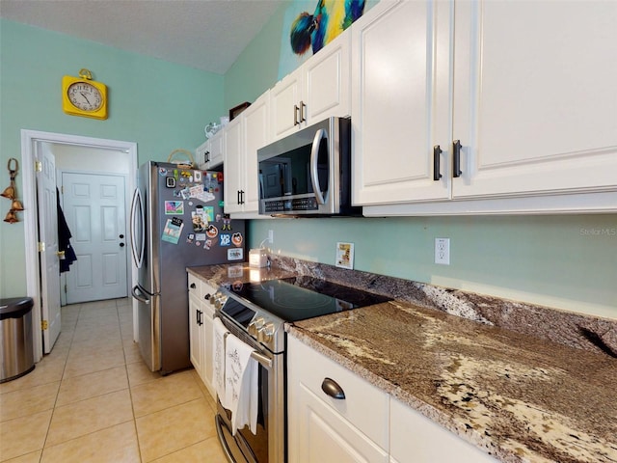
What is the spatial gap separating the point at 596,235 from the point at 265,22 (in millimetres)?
2742

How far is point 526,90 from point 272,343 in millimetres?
1119

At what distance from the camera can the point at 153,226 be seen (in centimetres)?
233

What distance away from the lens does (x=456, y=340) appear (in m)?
0.96

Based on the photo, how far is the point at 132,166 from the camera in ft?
9.91

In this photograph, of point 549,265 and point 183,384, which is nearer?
point 549,265

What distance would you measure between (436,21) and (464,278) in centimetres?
89

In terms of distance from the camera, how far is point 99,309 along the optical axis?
4.23m

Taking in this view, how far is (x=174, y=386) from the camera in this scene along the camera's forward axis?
2.30m

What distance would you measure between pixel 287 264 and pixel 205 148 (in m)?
1.57

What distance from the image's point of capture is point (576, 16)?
658mm

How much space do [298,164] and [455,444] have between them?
1166mm

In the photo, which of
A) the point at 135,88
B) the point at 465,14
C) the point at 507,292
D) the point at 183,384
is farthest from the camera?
the point at 135,88

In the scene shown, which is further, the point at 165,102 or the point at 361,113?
the point at 165,102

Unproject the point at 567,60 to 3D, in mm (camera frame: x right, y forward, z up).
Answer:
(583, 674, 385)

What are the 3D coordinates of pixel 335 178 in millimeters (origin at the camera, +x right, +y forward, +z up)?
(109, 1234, 217)

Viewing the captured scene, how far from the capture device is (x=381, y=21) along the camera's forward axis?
3.64 feet

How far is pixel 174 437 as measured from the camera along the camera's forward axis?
1766 mm

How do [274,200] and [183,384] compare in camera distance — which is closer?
[274,200]

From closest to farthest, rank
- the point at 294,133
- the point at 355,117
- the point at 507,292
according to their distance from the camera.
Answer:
1. the point at 507,292
2. the point at 355,117
3. the point at 294,133

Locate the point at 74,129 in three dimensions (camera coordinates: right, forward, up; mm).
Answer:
(-2157, 2764, 938)

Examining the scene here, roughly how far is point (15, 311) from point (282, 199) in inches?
98.9

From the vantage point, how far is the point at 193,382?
236 cm
